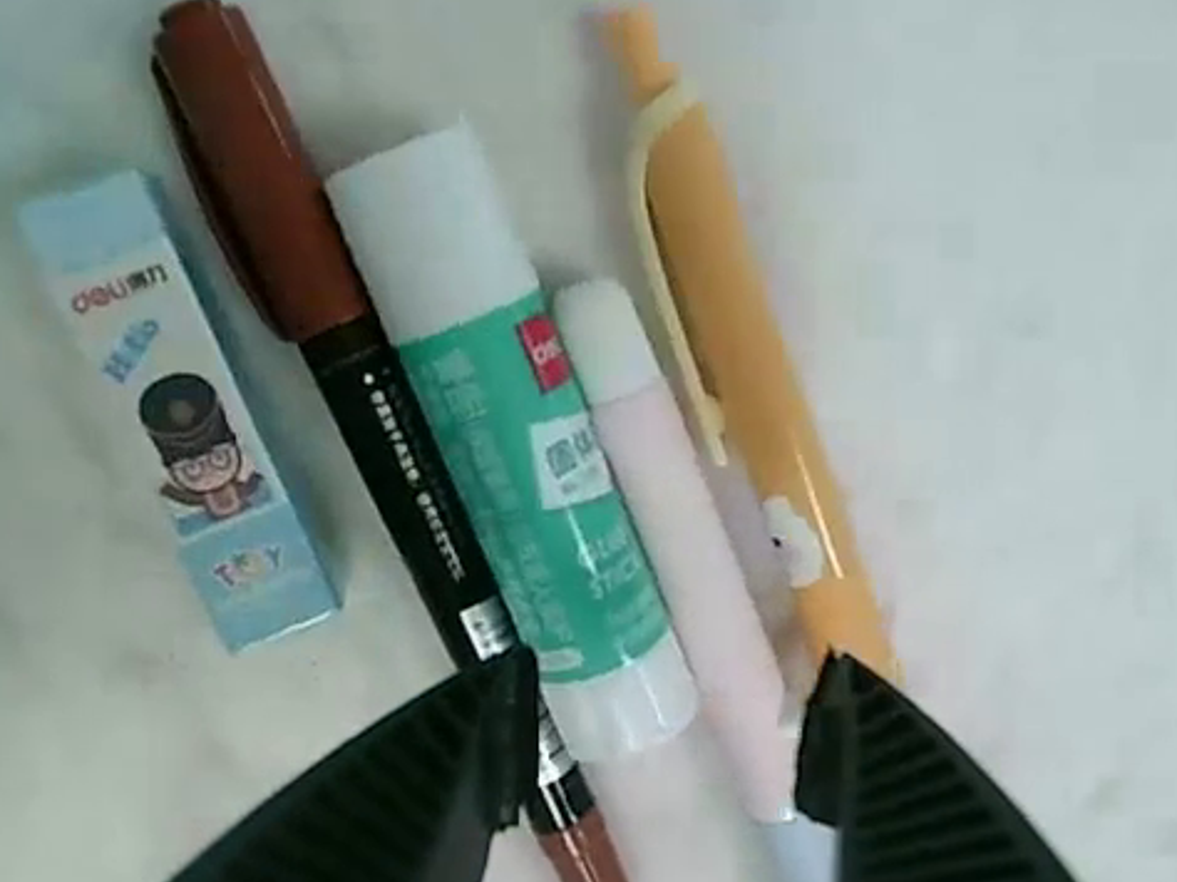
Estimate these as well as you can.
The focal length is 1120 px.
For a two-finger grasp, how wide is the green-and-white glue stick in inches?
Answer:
Side to side, the width of the green-and-white glue stick is about 0.8 inches.
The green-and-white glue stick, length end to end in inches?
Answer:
From one end to the other, the green-and-white glue stick is roughly 3.4 inches.
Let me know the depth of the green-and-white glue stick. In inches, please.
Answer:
The green-and-white glue stick has a depth from the camera of 5.7 inches.
